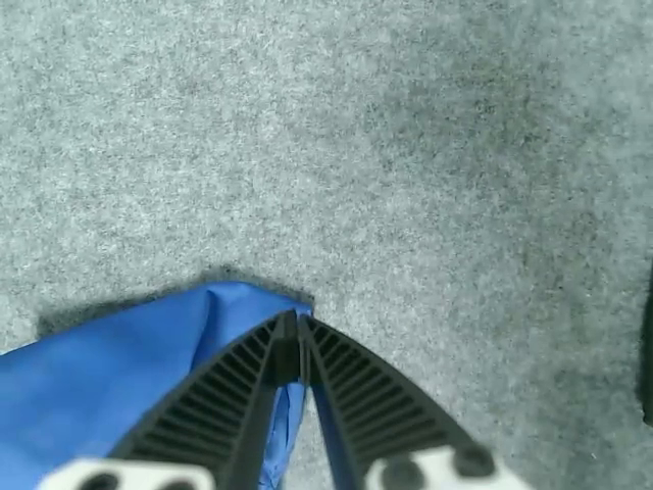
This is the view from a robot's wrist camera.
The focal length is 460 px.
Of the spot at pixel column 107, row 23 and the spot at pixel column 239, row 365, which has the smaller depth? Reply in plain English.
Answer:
The spot at pixel column 239, row 365, I think.
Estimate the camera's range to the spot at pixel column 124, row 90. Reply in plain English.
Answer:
25cm.
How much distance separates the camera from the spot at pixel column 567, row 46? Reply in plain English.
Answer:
Estimated at 23cm.
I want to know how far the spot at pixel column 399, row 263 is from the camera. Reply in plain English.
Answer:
The camera is 24cm from the spot at pixel column 399, row 263.
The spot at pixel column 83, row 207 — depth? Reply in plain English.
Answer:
26cm.
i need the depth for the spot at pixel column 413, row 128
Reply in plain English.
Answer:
Maybe 24cm.
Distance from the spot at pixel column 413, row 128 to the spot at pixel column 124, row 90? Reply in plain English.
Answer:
It's about 16cm.
